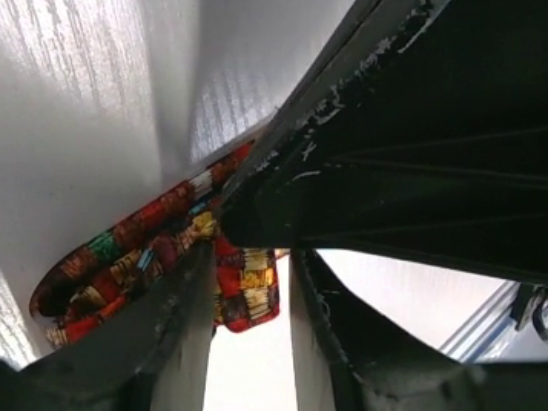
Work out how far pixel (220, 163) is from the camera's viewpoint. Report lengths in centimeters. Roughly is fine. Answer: 14 centimeters
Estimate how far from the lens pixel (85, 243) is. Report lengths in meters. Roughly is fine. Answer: 0.13 meters
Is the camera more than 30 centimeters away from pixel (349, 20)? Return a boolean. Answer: false
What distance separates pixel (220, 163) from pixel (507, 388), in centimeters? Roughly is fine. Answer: 11 centimeters
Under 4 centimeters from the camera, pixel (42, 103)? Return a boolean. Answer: false
